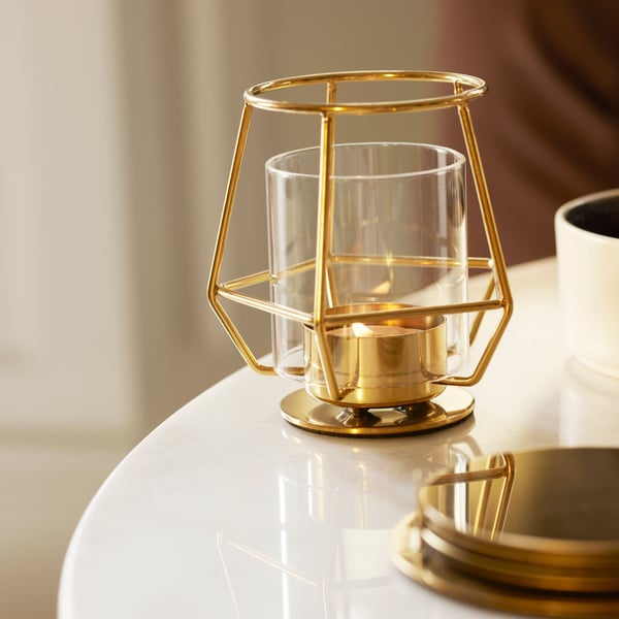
How wide does the hand have to open to take the gold tealight holder at pixel <369, 266>? In mm, please. Reply in plain English.
Close to 85 mm.
99 mm wide hole, the lit tealight candle pass or not
yes
The length of the brass plate at pixel <378, 418> is what? In mm, please. Reply in plain English.
Maybe 54 mm.
Planning a pinch grasp on the clear glass cylinder: how wide is it? In mm, please. Reply in plain English.
Around 58 mm, I'd say.
What's the grasp width for the gold metal rod at pixel <492, 246>? In mm, please. Reply in plain English.
The gold metal rod at pixel <492, 246>: about 3 mm.
what length is the gold metal rod at pixel <492, 246>
In mm, please. Reply in plain English.
84 mm.
